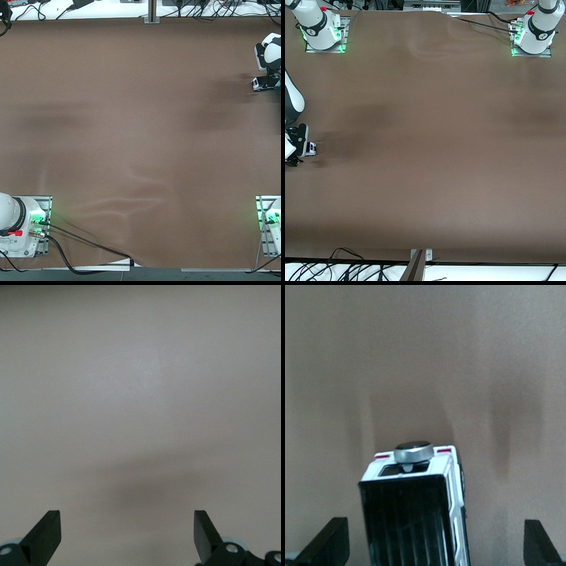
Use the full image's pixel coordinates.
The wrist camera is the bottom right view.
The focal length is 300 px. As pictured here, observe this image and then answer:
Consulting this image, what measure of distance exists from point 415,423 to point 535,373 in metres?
0.076

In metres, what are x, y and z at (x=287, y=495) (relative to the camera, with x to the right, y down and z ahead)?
(-0.085, 0.044, 0.197)

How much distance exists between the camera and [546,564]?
109 millimetres

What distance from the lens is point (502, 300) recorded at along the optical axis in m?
0.166

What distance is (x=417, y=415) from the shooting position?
0.180m

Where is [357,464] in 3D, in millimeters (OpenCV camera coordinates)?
(-41, 24, 189)

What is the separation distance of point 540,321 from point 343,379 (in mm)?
120

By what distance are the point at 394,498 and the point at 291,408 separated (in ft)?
0.310

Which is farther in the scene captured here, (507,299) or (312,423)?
(312,423)

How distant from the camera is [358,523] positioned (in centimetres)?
19.4

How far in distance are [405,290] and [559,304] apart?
0.089 m

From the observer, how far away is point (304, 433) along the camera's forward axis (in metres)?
0.191

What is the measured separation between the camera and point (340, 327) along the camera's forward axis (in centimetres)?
18.0

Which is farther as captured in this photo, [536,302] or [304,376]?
[304,376]

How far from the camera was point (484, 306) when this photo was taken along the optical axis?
0.549 feet

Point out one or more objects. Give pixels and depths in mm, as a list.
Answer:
- jeep [414,533]: 138 mm

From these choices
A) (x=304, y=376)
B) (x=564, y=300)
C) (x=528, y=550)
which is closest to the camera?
(x=528, y=550)

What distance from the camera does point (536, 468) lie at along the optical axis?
0.572 feet
